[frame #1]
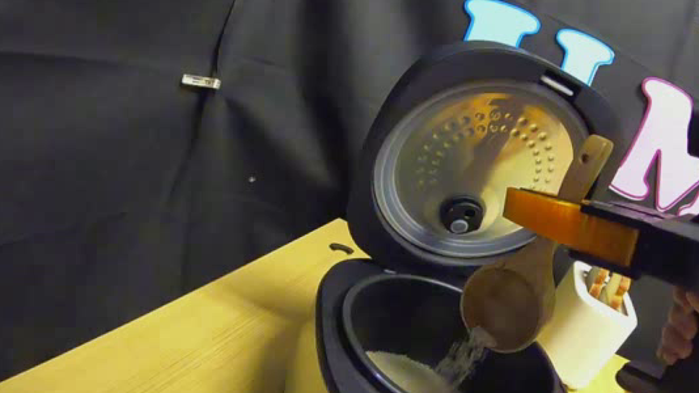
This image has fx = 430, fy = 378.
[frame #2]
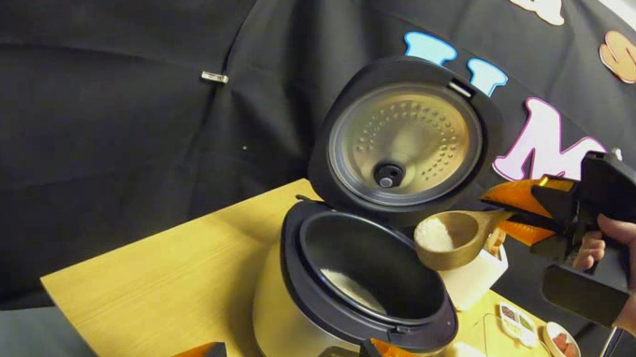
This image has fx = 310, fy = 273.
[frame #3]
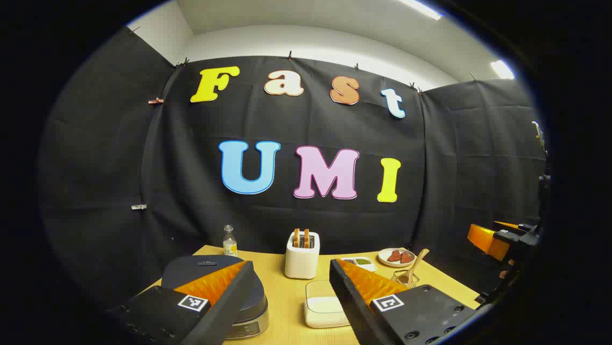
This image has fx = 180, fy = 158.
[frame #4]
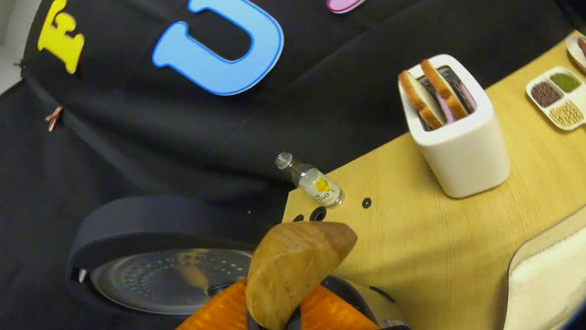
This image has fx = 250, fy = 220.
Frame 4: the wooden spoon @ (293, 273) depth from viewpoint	9.3cm.
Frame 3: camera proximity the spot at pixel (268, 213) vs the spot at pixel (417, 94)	The spot at pixel (268, 213).
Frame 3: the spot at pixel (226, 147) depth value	87.0cm.
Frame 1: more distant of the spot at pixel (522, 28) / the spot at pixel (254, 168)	The spot at pixel (254, 168).
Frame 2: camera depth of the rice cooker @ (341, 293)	24.5cm.
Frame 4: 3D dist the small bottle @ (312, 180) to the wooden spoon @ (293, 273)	45.4cm.
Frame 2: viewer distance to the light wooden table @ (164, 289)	32.1cm.
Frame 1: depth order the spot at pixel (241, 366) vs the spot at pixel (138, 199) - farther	The spot at pixel (138, 199).
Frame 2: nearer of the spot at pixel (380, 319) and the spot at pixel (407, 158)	The spot at pixel (380, 319).
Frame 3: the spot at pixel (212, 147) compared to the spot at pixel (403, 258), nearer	The spot at pixel (403, 258).
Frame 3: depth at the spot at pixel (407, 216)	94.3cm.
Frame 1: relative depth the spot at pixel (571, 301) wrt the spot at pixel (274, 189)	-43.3cm.
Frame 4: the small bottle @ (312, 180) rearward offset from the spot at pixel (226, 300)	44.5cm.
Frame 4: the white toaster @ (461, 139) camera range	25.3cm.
